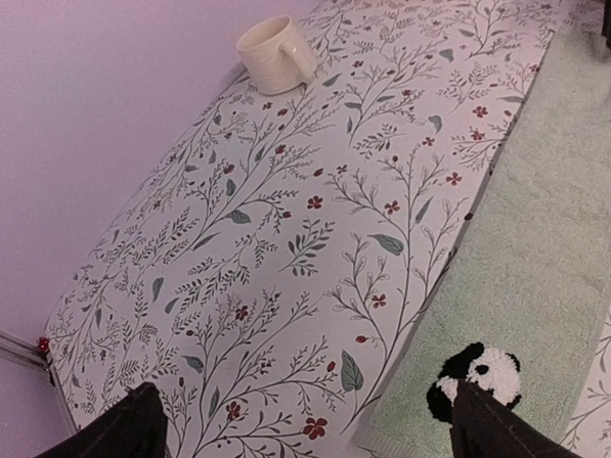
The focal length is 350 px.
Query: Which is nearer to us in this shot, the spot at pixel <190, 4> or the spot at pixel <502, 178>?
Result: spot at pixel <502, 178>
Query: Of the spot at pixel <405, 199> and the spot at pixel <135, 275>, which has the smaller depth?
Result: spot at pixel <405, 199>
Query: please estimate depth for the spot at pixel <176, 175>
Give it in cm. Roughly is fine.
Result: 49
Query: Tell me the distance from the viewpoint to the spot at pixel <178, 402>. Give it in cm. Roughly is fine.
Result: 29
